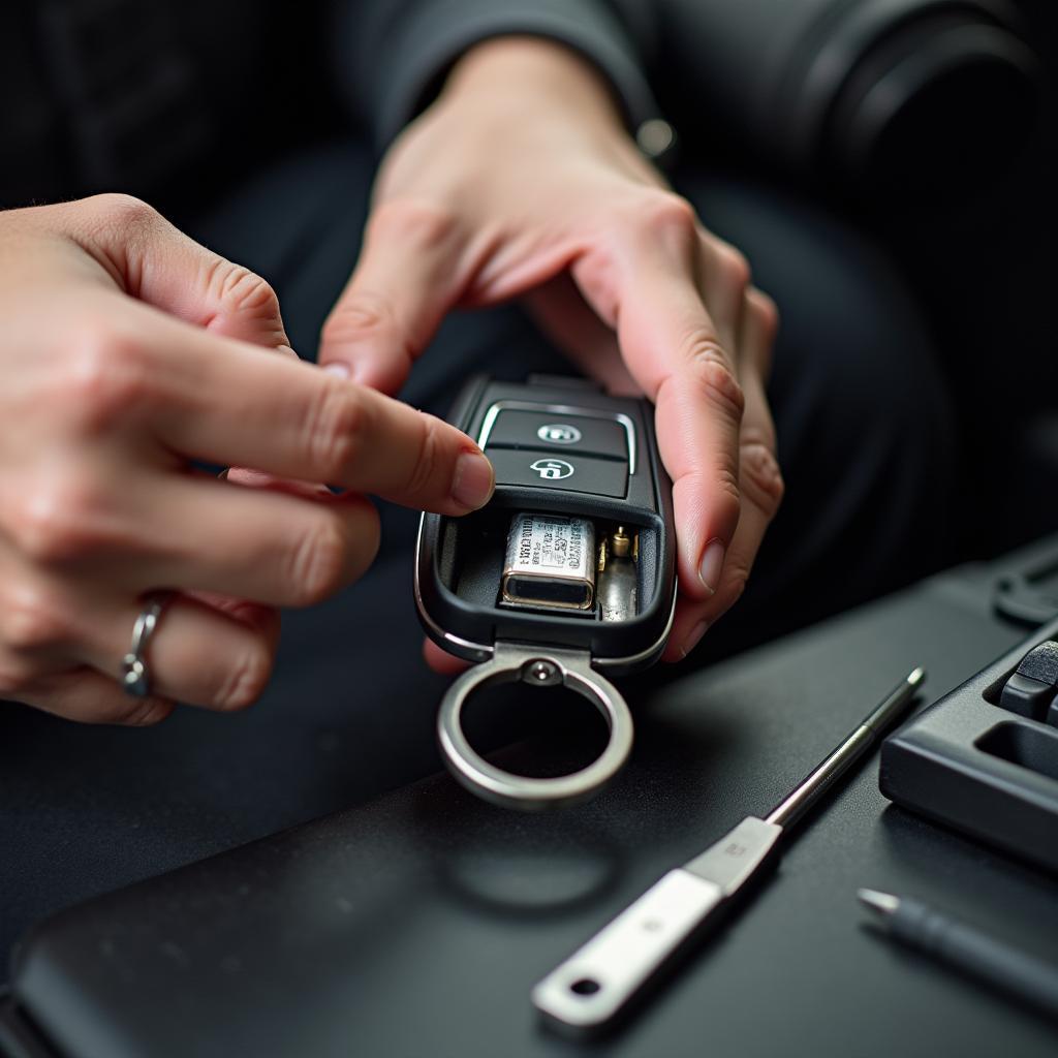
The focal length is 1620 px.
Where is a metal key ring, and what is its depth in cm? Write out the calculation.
Position in the image: (534, 675)
Opposite edges: (439, 741), (629, 715)
Apparent size = √((629 - 439)² + (741 - 715)²) = 192 px
Real size ≈ 3.5 cm
Depth = focal length · real size / apparent size = 1620 · 3.5 / 192 = 29.5 cm
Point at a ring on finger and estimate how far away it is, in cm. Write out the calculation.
Position in the image: (139, 646)
Opposite edges: (130, 694), (156, 591)
Apparent size = √((156 - 130)² + (694 - 591)²) = 106 px
Real size ≈ 2.0 cm
Depth = focal length · real size / apparent size = 1620 · 2.0 / 106 = 30.6 cm
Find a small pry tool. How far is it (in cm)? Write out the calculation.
Position in the image: (691, 894)
Opposite edges: (552, 1021), (923, 678)
Apparent size = √((923 - 552)² + (1021 - 678)²) = 505 px
Real size ≈ 8.4 cm
Depth = focal length · real size / apparent size = 1620 · 8.4 / 505 = 26.9 cm
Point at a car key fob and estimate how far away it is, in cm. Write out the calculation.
Position in the image: (552, 566)
Opposite edges: (523, 807), (573, 379)
Apparent size = √((573 - 523)² + (807 - 379)²) = 431 px
Real size ≈ 8.7 cm
Depth = focal length · real size / apparent size = 1620 · 8.7 / 431 = 32.7 cm
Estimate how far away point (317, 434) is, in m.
0.288
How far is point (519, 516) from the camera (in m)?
0.334
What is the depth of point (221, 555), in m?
0.290
